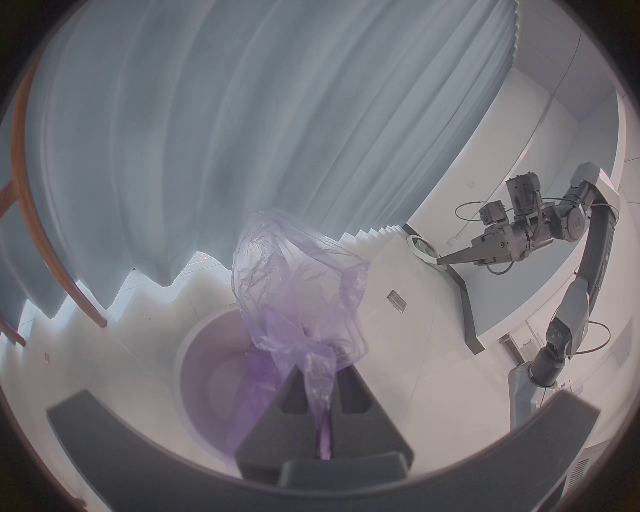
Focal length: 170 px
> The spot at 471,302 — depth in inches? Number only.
49.1
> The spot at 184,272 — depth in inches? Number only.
17.9
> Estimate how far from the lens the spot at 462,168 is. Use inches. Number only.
56.2
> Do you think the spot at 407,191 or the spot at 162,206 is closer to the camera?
spot at 162,206
